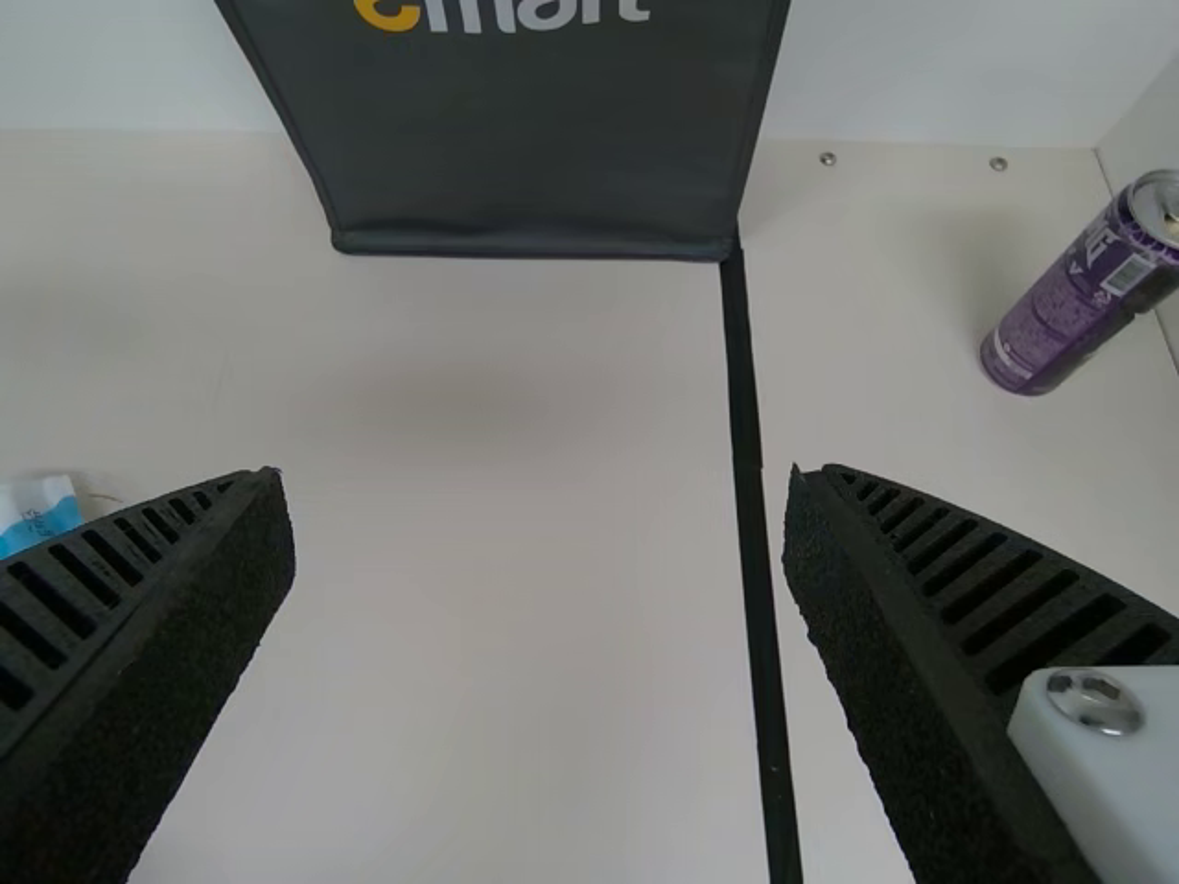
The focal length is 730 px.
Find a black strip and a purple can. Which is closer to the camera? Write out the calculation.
Black strip: pixel (739, 341), depth ≈ 51.2 cm
Purple can: pixel (1119, 267), depth ≈ 38.4 cm
Compare the depths: 38.4 < 51.2
Closer: purple can
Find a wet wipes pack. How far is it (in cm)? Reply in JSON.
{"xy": [39, 507], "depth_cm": 45.1}
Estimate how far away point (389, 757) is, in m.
0.393
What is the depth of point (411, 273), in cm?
53.2
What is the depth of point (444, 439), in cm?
47.5
